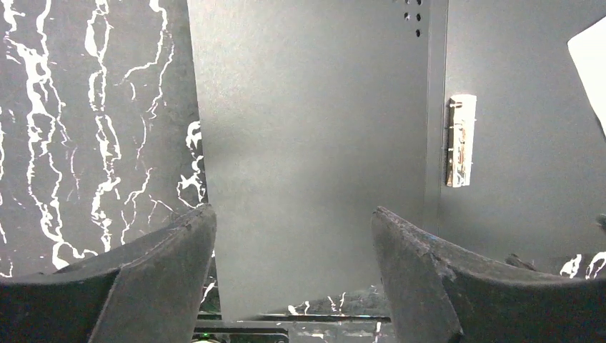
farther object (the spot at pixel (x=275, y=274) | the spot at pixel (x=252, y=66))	The spot at pixel (x=275, y=274)
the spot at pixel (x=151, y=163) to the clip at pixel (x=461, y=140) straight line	0.332 m
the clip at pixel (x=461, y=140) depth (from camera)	0.337 m
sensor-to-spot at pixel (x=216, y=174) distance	0.323 m
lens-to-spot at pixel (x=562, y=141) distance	0.355 m
